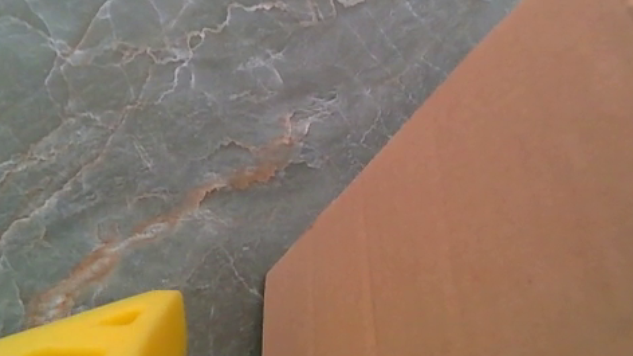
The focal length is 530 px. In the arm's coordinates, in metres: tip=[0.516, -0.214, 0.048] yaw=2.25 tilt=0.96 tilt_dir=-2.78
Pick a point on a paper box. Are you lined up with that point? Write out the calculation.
Paper box: pixel (518, 269)
Spot straight below the gripper: (296, 315)
Gap right in the picture ≈ 0.003 m
Gap up in the picture ≈ 0.000 m
Picture right, in the arm's axes = (cos(yaw), sin(yaw)) = (cos(2.25), sin(2.25)) = (-0.628, 0.778)
Picture up, in the arm's axes = (-sin(yaw), cos(yaw)) = (-0.778, -0.628)
Move = gap right × picture right + gap up × picture up = 0.003 × (-0.628, 0.778) + 0.000 × (-0.778, -0.628) = (-0.002, 0.002) m
New position = tip + move = (0.516, -0.214) + (-0.002, 0.002) = (0.514, -0.212) m
Distance to move = √((-0.002)² + 0.002²) = 0.003 m
Lined up (within 0.02 m)? 0.003 < 0.02, so yes
